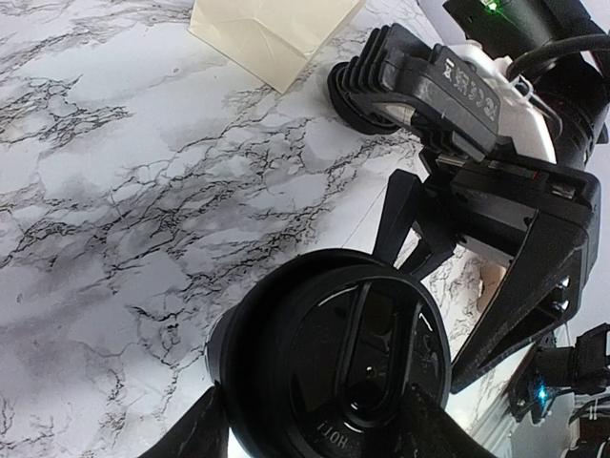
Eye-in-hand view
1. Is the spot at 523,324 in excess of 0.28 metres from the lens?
no
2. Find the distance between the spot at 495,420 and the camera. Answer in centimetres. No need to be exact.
The spot at 495,420 sits about 31 centimetres away.
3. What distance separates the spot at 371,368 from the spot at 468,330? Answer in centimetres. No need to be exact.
Approximately 27 centimetres.
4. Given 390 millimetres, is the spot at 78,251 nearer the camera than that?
yes
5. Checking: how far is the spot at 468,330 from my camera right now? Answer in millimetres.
Somewhere near 315 millimetres.
